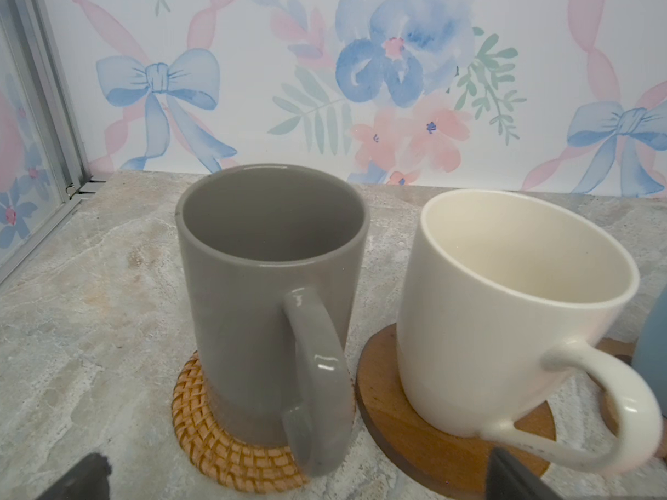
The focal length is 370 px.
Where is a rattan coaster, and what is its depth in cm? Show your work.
Location: (245, 467)
Edges: (174, 387), (275, 492)
Apparent size = √((275 - 174)² + (492 - 387)²) = 146 px
Real size ≈ 7.7 cm
Depth = focal length × real size / apparent size = 370 × 7.7 / 146 = 19.5 cm
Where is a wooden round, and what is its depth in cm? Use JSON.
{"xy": [443, 461], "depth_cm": 18.2}
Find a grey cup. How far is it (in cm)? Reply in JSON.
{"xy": [271, 223], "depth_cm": 18.5}
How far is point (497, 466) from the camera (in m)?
0.088
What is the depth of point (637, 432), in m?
0.107
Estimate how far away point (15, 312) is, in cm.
25.9
